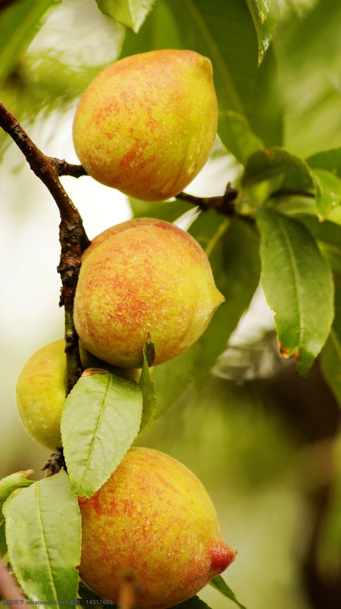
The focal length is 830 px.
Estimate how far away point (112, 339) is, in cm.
28.8
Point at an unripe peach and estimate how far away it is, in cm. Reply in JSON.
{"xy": [143, 292], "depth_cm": 28.6}
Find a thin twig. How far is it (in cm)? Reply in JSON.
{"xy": [218, 203], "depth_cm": 38.6}
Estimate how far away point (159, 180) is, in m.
0.30
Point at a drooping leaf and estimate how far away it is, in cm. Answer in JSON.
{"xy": [237, 293], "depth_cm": 40.5}
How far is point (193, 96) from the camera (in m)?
0.30
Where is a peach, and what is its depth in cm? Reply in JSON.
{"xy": [148, 123], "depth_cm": 29.5}
